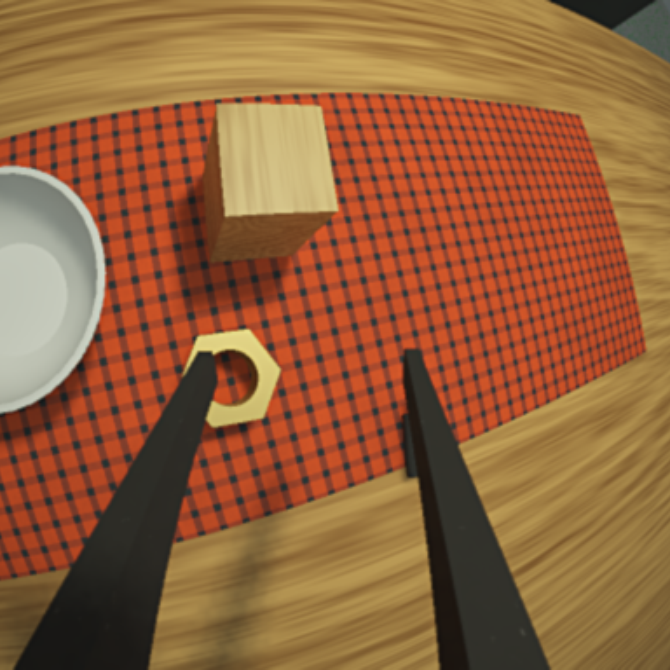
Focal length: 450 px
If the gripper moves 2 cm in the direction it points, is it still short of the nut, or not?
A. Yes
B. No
A
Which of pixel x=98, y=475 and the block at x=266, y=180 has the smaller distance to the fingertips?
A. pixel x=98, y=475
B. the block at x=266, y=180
B
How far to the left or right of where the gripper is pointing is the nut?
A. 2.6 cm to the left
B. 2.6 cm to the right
A
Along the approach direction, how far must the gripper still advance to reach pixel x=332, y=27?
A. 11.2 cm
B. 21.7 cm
B
